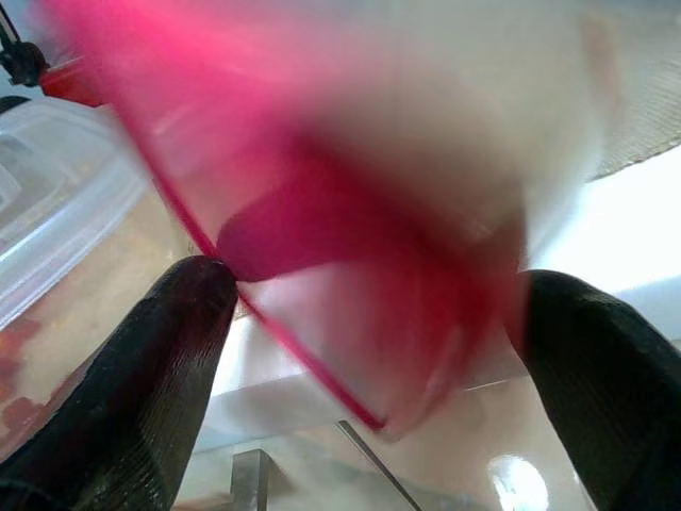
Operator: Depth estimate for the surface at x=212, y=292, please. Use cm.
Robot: 8.5 centimetres
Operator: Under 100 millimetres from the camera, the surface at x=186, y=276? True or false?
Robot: true
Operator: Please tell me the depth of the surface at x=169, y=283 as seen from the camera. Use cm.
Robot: 8.0 centimetres
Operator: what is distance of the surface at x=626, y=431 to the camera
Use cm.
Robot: 6.5 centimetres
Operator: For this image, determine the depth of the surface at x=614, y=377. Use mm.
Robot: 67 millimetres
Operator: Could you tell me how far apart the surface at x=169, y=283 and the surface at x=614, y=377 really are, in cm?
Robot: 7.8 centimetres
